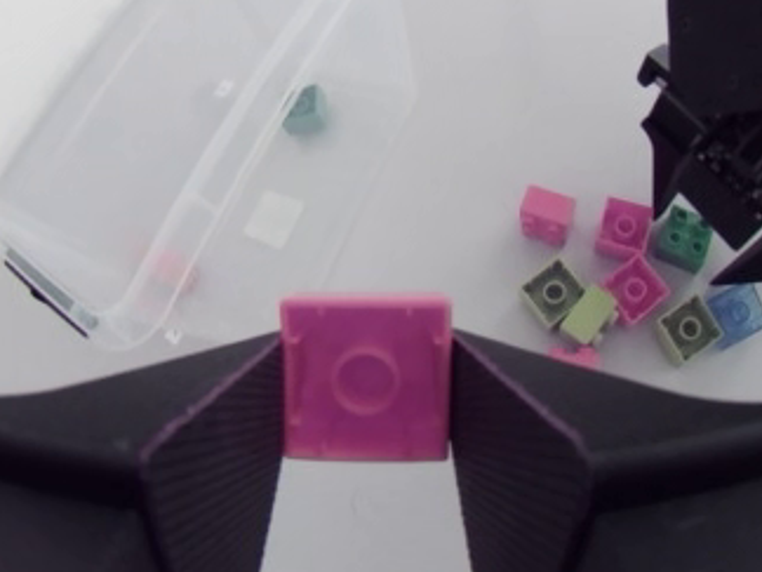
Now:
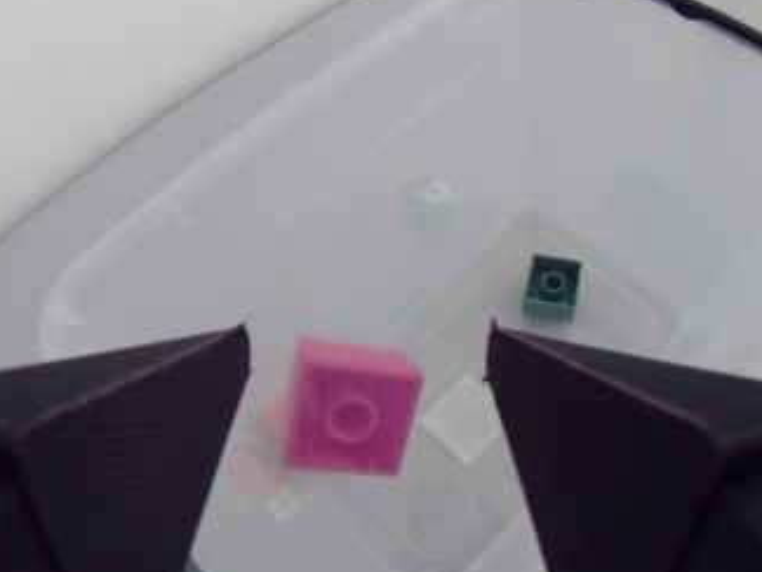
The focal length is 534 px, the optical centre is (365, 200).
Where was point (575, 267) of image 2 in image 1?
[311, 88]
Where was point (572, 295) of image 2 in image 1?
[317, 106]
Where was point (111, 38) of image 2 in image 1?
out of view
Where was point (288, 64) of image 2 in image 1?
[113, 51]
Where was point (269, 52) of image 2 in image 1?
[99, 49]
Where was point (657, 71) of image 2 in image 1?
out of view
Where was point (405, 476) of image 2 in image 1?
[243, 272]
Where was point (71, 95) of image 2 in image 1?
out of view
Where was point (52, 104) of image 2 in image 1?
out of view
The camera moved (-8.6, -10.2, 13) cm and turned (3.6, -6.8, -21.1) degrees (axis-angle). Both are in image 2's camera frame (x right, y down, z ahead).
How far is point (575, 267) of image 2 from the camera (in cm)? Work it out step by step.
Match in image 1: (311, 88)
Lens distortion: too large to triangulate
Depth by eye ≈ 29.5 cm
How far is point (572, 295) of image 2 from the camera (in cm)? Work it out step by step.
Match in image 1: (317, 106)
Lens distortion: too large to triangulate
Depth by eye ≈ 29.0 cm
